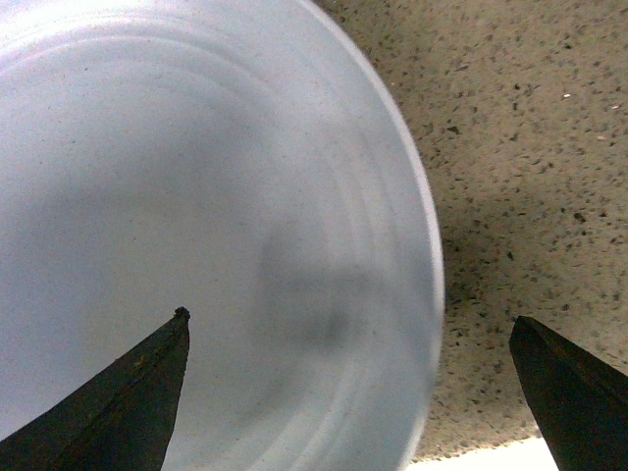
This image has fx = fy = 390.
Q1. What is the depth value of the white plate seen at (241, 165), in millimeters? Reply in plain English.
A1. I'd estimate 130 mm.

